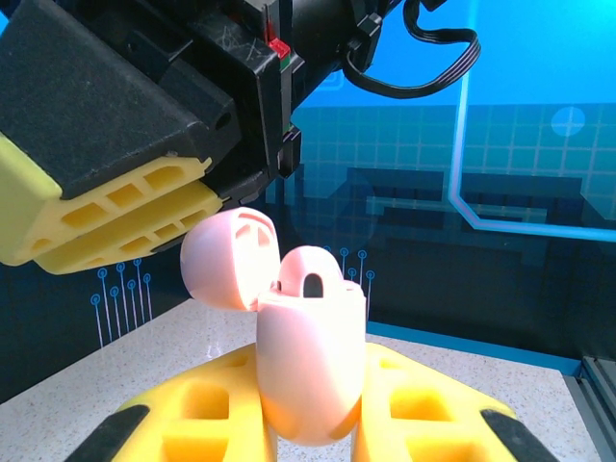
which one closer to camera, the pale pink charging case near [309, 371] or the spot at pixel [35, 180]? the pale pink charging case near [309, 371]
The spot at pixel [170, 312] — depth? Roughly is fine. 76 centimeters
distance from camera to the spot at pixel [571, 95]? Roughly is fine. 55 centimeters
